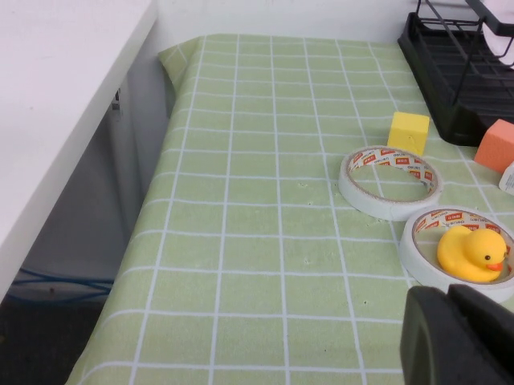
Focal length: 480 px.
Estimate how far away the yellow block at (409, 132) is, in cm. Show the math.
Actual span ≈ 3.4 cm
Edge pixels: (390, 128), (426, 136)
Apparent span = √((426 - 390)² + (136 - 128)²) = 37 px
Distance = focal length × actual span / apparent span = 480 × 3.4 / 37 = 44.1 cm
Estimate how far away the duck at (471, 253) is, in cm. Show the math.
Actual span ≈ 3.7 cm
Edge pixels: (468, 280), (474, 230)
Apparent span = √((474 - 468)² + (280 - 230)²) = 50 px
Distance = focal length × actual span / apparent span = 480 × 3.7 / 50 = 35.5 cm
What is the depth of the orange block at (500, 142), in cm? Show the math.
Actual span ≈ 4.8 cm
Edge pixels: (489, 168), (509, 122)
Apparent span = √((509 - 489)² + (168 - 122)²) = 50 px
Distance = focal length × actual span / apparent span = 480 × 4.8 / 50 = 46.1 cm
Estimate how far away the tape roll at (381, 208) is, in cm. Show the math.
Actual span ≈ 8.9 cm
Edge pixels: (339, 174), (441, 192)
Apparent span = √((441 - 339)² + (192 - 174)²) = 104 px
Distance = focal length × actual span / apparent span = 480 × 8.9 / 104 = 41.1 cm
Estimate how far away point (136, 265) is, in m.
0.375
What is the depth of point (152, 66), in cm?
78.7
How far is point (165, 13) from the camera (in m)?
0.741
